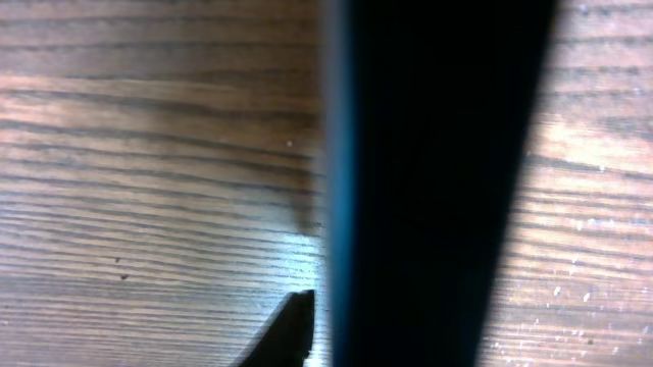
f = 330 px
[request] Report the point-to-point distance between pixel (319, 305) and pixel (185, 341).
[a] 62 mm [b] 90 mm
[reply] [a] 62 mm
[request] Estimate how far from the lens pixel (610, 217) is.
[a] 209 mm [b] 113 mm [c] 387 mm [d] 717 mm
[reply] [b] 113 mm
[request] distance from pixel (120, 36) to pixel (490, 279)?
[a] 41 mm [b] 77 mm [c] 143 mm
[reply] [c] 143 mm
[request] In this photo, does pixel (490, 279) lie less than 90 mm from the point the shot was taken from?
[a] No [b] Yes
[reply] [a] No
[request] Camera-wise, pixel (120, 36) or pixel (565, 241), which is closer?
[a] pixel (120, 36) [b] pixel (565, 241)
[reply] [a] pixel (120, 36)
[request] Give the depth of pixel (284, 199) relative to the camera.
[a] 107 mm [b] 206 mm
[reply] [a] 107 mm
[request] what depth is pixel (319, 305) at
[a] 220 mm [b] 129 mm
[reply] [b] 129 mm
[request] How far is pixel (185, 341) from where the picture was taken?
[a] 79 mm [b] 140 mm
[reply] [b] 140 mm
